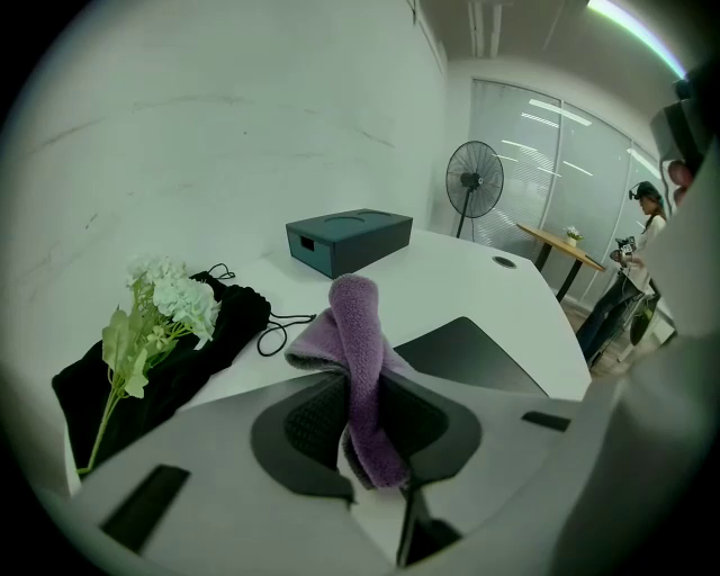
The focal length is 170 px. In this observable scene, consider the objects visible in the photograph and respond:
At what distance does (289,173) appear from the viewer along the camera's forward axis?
313mm

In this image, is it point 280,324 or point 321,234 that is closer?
point 280,324

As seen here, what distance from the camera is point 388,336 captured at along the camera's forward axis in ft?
0.590

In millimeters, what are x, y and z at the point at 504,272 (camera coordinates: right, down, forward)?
(322, -34, 312)

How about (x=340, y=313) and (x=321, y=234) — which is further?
(x=321, y=234)

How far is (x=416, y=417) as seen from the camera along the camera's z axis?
6.7cm

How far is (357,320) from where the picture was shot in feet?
0.351

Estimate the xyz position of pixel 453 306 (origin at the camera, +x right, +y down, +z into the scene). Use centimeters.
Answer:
(13.3, 2.6, 22.2)

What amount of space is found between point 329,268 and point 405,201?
951 millimetres

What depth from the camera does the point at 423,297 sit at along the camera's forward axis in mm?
238

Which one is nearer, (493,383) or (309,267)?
(493,383)

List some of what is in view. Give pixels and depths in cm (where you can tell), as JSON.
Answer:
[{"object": "white flower sprig", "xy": [158, 315]}, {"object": "dark teal box", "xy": [348, 241], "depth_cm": 25.0}]

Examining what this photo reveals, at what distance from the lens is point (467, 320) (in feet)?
0.574

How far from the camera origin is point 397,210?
3.016ft

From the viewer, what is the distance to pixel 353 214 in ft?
1.253

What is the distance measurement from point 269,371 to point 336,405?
0.091 m

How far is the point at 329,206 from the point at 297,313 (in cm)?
36.3

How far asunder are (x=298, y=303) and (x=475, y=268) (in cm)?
34.9
